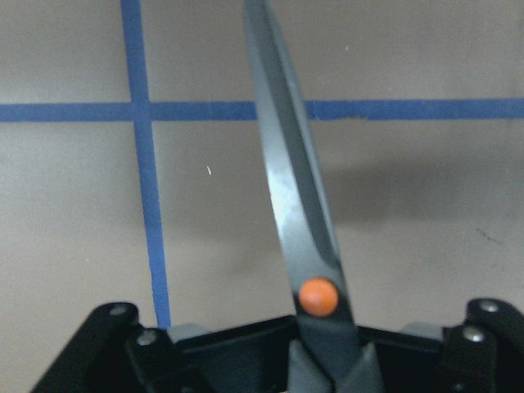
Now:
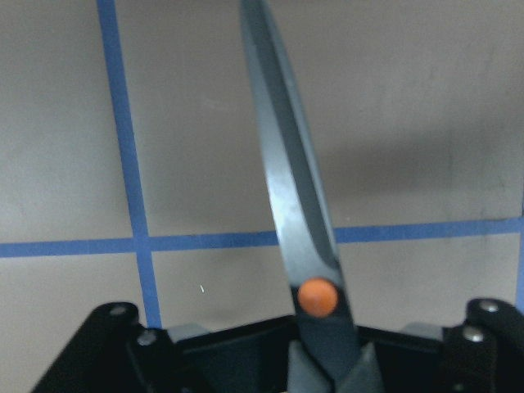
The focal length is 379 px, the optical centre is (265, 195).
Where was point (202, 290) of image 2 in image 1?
[209, 175]
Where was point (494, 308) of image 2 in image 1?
on the gripper
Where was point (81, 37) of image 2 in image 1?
out of view
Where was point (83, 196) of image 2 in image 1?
[76, 53]
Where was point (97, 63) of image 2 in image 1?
out of view
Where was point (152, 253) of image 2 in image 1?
[153, 127]
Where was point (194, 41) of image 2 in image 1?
out of view
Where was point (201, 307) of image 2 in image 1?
[207, 196]
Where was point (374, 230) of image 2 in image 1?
[418, 108]
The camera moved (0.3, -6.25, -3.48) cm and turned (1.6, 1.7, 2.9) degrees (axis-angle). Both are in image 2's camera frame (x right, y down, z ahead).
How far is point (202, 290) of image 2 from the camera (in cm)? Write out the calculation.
Match in image 1: (209, 175)
Lens distortion: small
Without the rotation = (209, 175) rotated by (-1.6, -1.7, -2.9) degrees = (197, 189)
Shift in y = 189 - 290 = -101 px
Pixels from centre = 189 - 195 = -6 px
Depth = (focal length × move down - pixels from centre × move ahead) / shift = (379 × (-6.25) - (-6) × (-3.48)) / (-101) = (-2368.75 - 20.88) / (-101) = -2389.63 / (-101) = 23.7 cm
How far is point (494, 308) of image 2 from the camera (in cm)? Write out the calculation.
Match in image 1: it moves with the camera, so can't triangulate
Depth by eye ≈ 10.8 cm
